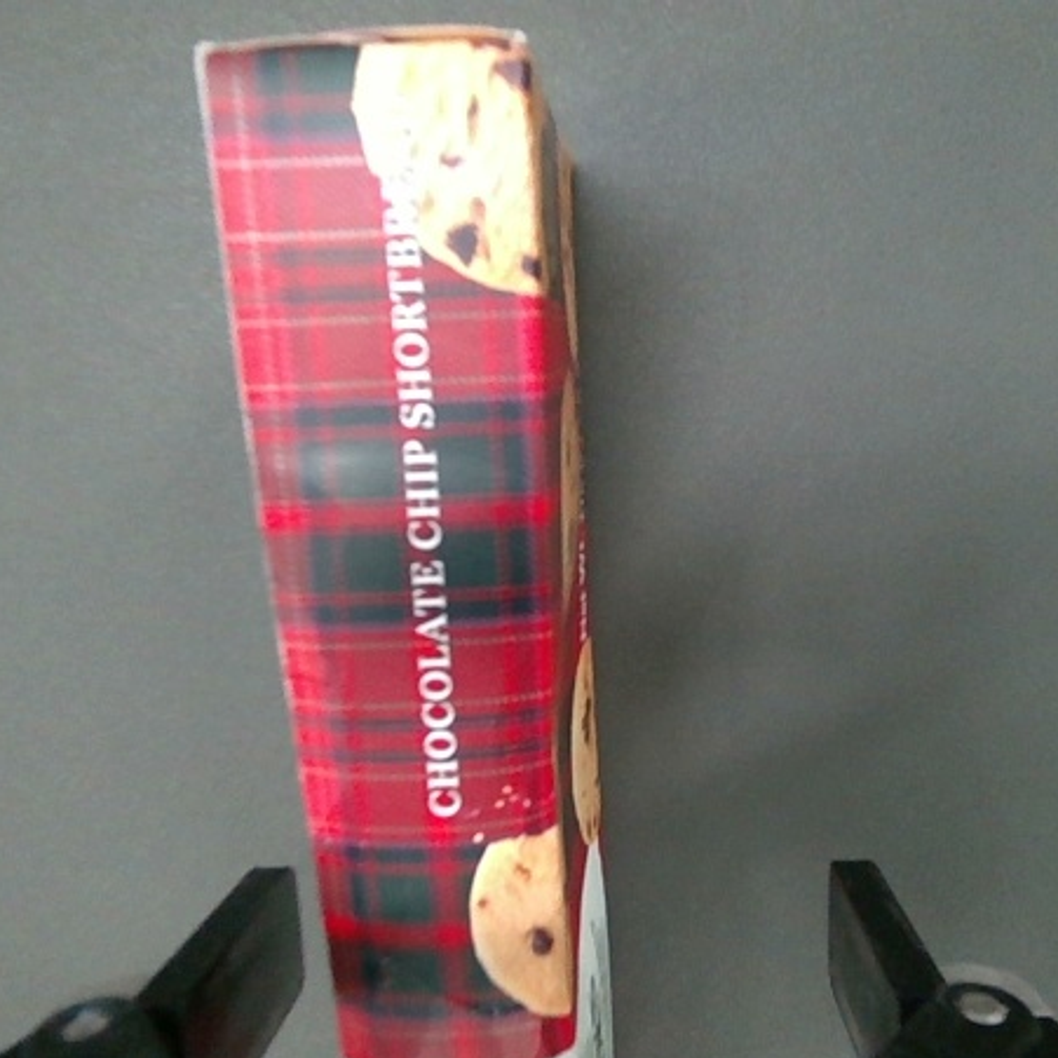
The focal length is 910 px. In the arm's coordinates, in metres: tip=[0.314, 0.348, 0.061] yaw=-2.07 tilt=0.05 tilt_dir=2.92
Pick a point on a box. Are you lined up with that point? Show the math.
Box: pixel (390, 165)
Spot straight below the gripper: (556, 866)
Gap right in the picture ≈ -0.015 m
Gap up in the picture ≈ 0.111 m
Picture right, in the arm's axes = (cos(yaw), sin(yaw)) = (cos(-2.07), sin(-2.07)) = (-0.479, -0.878)
Picture up, in the arm's axes = (-sin(yaw), cos(yaw)) = (0.878, -0.479)
Move = gap right × picture right + gap up × picture up = -0.015 × (-0.479, -0.878) + 0.111 × (0.878, -0.479) = (0.105, -0.040) m
New position = tip + move = (0.314, 0.348) + (0.105, -0.040) = (0.419, 0.308) m
Length of the move = √(0.105² + (-0.040)²) = 0.112 m
Lined up (within 0.02 m)? 0.112 ≥ 0.02, so no
